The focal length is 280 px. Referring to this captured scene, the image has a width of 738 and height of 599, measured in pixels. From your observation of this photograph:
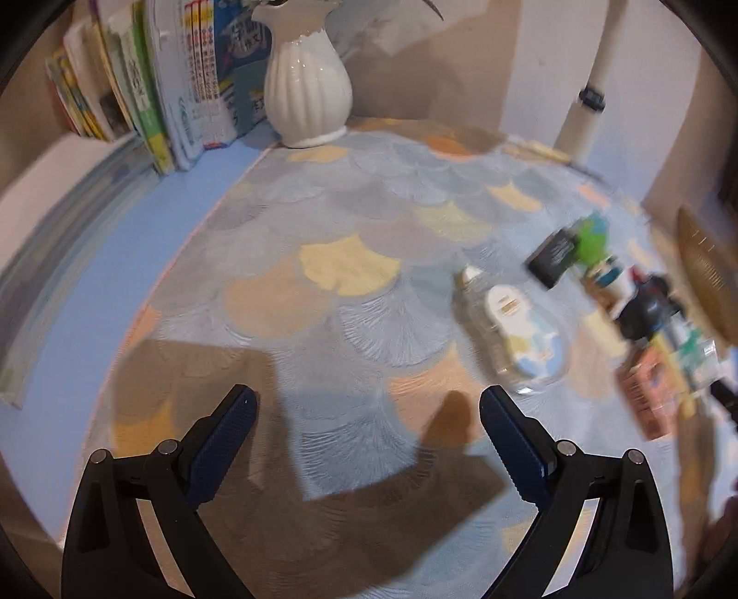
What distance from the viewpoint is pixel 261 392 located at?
117mm

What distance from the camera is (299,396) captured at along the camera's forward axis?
0.389 feet

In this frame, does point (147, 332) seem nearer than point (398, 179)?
Yes

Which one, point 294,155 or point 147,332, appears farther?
point 294,155

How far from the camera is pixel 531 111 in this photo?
0.284 meters

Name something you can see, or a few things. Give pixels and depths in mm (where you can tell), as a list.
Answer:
- black remote (553, 257): 170 mm
- clear correction-tape case (516, 332)
- white vase (306, 87): 202 mm
- green toy (592, 237): 172 mm

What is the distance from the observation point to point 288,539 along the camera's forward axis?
82 millimetres

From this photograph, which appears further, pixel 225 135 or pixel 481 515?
pixel 225 135

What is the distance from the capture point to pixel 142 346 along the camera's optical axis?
12.2 centimetres

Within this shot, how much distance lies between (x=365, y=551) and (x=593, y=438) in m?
0.132

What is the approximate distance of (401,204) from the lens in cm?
19.8

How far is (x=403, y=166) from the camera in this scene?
0.764 feet

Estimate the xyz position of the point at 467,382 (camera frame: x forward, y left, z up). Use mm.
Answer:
(127, -48, -36)

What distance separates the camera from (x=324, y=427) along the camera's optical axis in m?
0.112

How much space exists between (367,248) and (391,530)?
148mm

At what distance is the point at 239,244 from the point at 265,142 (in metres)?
0.199

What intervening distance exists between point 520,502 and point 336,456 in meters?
0.088

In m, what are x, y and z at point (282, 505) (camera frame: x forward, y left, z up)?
(0.091, 0.034, -0.080)
